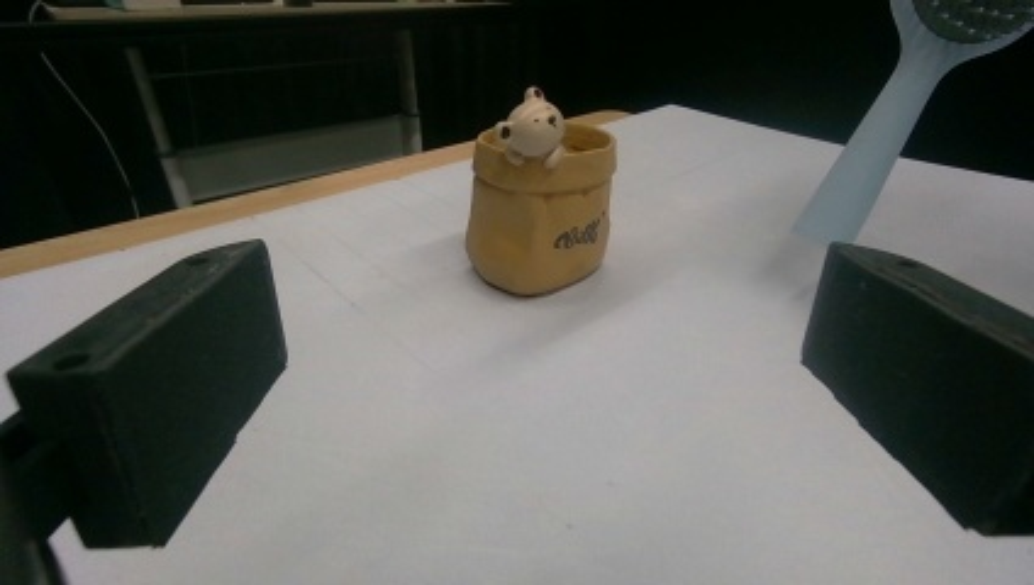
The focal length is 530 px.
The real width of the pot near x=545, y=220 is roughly 0.072 m.
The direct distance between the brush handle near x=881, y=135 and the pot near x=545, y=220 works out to 0.175 m.
